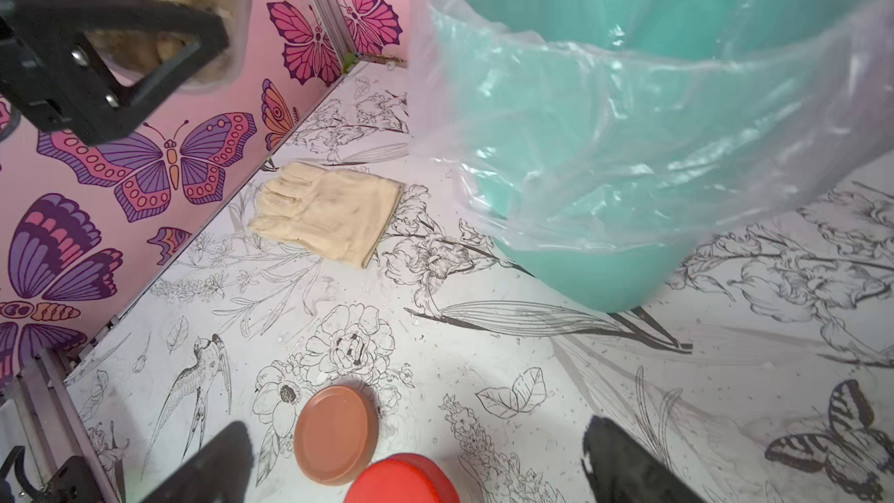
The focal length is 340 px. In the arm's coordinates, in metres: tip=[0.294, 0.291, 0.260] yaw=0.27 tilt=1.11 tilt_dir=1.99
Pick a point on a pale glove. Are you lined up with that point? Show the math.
Pale glove: at (322, 209)
Going straight down, the gripper lands at: (504, 490)
Error right in the picture ≈ -0.214 m
Error up in the picture ≈ 0.320 m
Picture right, in the arm's axes = (cos(yaw), sin(yaw)) = (cos(0.27), sin(0.27)) = (0.964, 0.267)
Picture up, in the arm's axes = (-sin(yaw), cos(yaw)) = (-0.267, 0.964)
Move = error right × picture right + error up × picture up = -0.214 × (0.964, 0.267) + 0.320 × (-0.267, 0.964) = (-0.292, 0.251) m
Target = tip + move = (0.294, 0.291) + (-0.292, 0.251) = (0.002, 0.542) m
Length of the move = √((-0.292)² + 0.251²) = 0.385 m
Lined up (within 0.02 m)? 0.385 ≥ 0.02, so no
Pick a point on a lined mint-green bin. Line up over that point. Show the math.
Lined mint-green bin: at (648, 92)
Going straight down, the gripper lands at: (504, 490)
Error right in the picture ≈ 0.093 m
Error up in the picture ≈ 0.108 m
Picture right, in the arm's axes = (cos(yaw), sin(yaw)) = (cos(0.27), sin(0.27)) = (0.964, 0.267)
Picture up, in the arm's axes = (-sin(yaw), cos(yaw)) = (-0.267, 0.964)
Move = error right × picture right + error up × picture up = 0.093 × (0.964, 0.267) + 0.108 × (-0.267, 0.964) = (0.061, 0.129) m
Target = tip + move = (0.294, 0.291) + (0.061, 0.129) = (0.355, 0.420) m
Length of the move = √(0.061² + 0.129²) = 0.143 m
Lined up before moving (within 0.02 m)? 0.143 ≥ 0.02, so no
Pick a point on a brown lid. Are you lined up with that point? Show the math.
Brown lid: at (336, 437)
Going straight down, the gripper lands at: (504, 490)
Error right in the picture ≈ -0.152 m
Error up in the picture ≈ 0.040 m
Picture right, in the arm's axes = (cos(yaw), sin(yaw)) = (cos(0.27), sin(0.27)) = (0.964, 0.267)
Picture up, in the arm's axes = (-sin(yaw), cos(yaw)) = (-0.267, 0.964)
Move = error right × picture right + error up × picture up = -0.152 × (0.964, 0.267) + 0.040 × (-0.267, 0.964) = (-0.157, -0.002) m
Target = tip + move = (0.294, 0.291) + (-0.157, -0.002) = (0.137, 0.289) m
Length of the move = √((-0.157)² + (-0.002)²) = 0.157 m
Lined up (within 0.02 m)? 0.157 ≥ 0.02, so no
